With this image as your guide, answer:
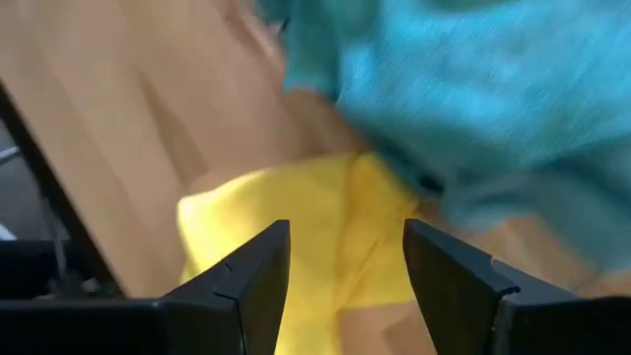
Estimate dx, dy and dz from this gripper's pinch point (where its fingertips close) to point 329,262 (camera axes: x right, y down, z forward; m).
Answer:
(-0.004, 0.045, 0.133)

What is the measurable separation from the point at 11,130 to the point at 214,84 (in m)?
0.211

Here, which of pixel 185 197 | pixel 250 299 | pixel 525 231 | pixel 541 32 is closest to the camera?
pixel 250 299

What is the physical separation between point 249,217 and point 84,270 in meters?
0.183

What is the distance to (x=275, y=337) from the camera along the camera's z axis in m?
0.086

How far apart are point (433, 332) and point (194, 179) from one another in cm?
24.3

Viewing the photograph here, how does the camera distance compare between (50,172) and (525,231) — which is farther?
(50,172)

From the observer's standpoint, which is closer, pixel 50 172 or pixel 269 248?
pixel 269 248

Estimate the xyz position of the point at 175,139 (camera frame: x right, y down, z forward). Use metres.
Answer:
(-0.129, -0.035, 0.281)

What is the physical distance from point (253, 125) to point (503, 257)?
0.227m

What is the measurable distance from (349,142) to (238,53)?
0.399ft

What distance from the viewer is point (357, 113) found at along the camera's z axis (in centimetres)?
14.3

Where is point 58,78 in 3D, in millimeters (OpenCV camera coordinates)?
(-247, -94, 296)

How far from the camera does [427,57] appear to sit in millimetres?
133

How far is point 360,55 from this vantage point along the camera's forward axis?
14.5cm

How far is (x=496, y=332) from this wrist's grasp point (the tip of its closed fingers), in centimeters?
5.5

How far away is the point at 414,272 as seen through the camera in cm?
9.6

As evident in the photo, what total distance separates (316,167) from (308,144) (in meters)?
0.027

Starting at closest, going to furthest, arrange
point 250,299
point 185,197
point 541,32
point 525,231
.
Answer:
point 250,299 → point 541,32 → point 525,231 → point 185,197

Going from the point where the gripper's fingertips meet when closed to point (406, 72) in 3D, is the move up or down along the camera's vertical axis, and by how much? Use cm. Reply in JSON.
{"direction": "up", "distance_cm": 6.4}

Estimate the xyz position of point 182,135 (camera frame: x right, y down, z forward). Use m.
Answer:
(-0.122, -0.038, 0.280)

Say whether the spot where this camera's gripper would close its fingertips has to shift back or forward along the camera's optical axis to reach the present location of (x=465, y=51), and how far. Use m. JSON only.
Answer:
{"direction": "forward", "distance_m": 0.021}

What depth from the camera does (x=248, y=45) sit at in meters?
0.269

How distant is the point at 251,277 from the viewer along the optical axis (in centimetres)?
6.6

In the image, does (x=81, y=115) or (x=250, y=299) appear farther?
(x=81, y=115)

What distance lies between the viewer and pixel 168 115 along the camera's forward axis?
28.1cm

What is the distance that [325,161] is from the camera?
24.9cm
